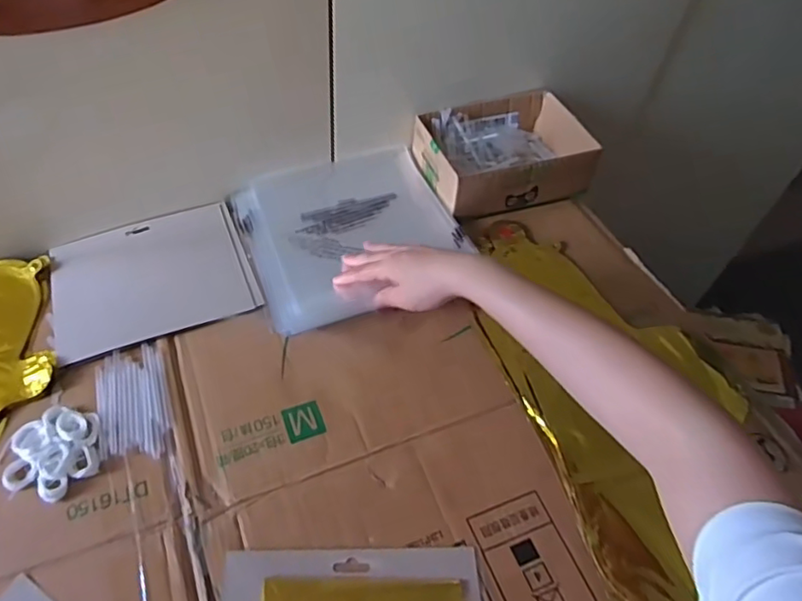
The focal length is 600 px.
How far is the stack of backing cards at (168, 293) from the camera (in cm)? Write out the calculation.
Opposite edges: (51, 319), (249, 261)
True span ≈ 21.9 cm
Span in pixels = √((249 - 51)² + (319 - 261)²) = 206 px
Distance = focal length · true span / span in pixels = 600 · 21.9 / 206 = 63.8 cm
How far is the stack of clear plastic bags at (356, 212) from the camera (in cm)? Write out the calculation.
Opposite edges: (262, 293), (459, 224)
True span ≈ 23.7 cm
Span in pixels = √((459 - 262)² + (293 - 224)²) = 209 px
Distance = focal length · true span / span in pixels = 600 · 23.7 / 209 = 68.0 cm
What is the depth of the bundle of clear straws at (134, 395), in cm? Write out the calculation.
Opposite edges: (143, 344), (155, 459)
True span ≈ 10.5 cm
Span in pixels = √((155 - 143)² + (459 - 344)²) = 116 px
Distance = focal length · true span / span in pixels = 600 · 10.5 / 116 = 54.3 cm
